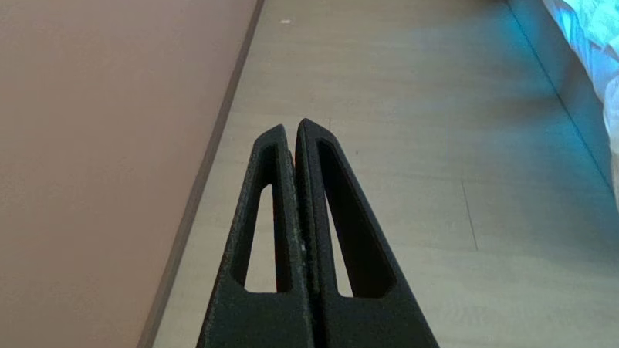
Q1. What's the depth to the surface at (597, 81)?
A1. 83.3 centimetres

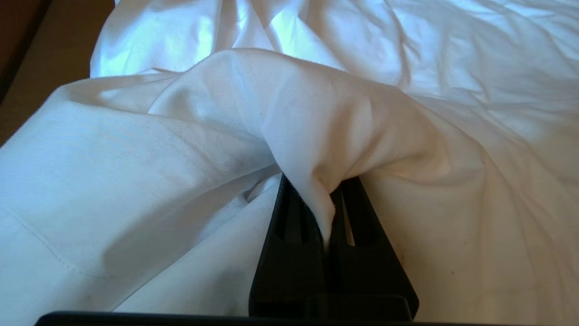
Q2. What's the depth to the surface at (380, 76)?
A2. 37.5 centimetres

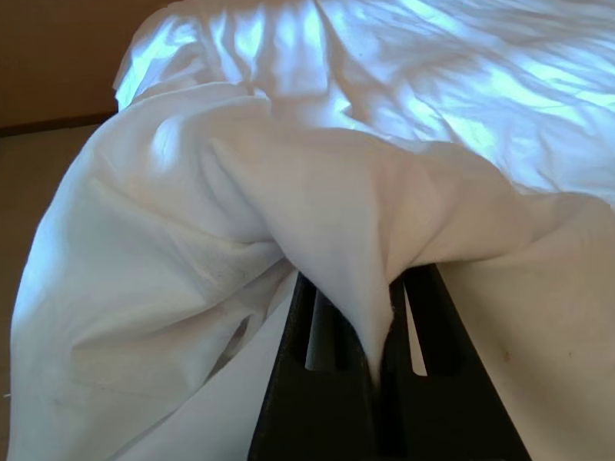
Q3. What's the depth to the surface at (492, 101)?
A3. 76.0 centimetres

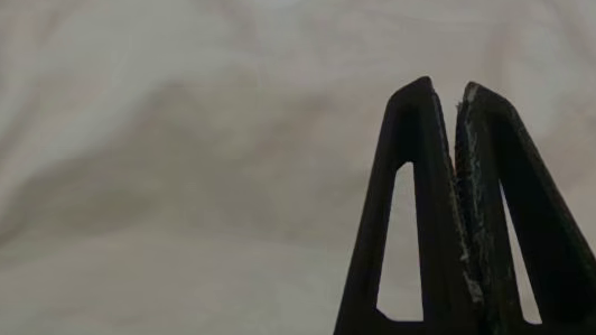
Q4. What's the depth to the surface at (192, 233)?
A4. 28.8 centimetres

